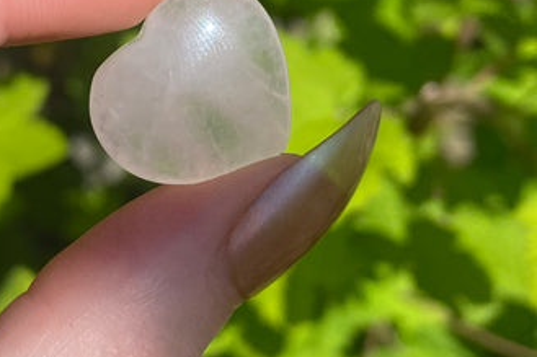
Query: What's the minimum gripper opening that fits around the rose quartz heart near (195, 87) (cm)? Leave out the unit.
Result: 2.0
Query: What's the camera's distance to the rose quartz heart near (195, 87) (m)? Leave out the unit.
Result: 0.129
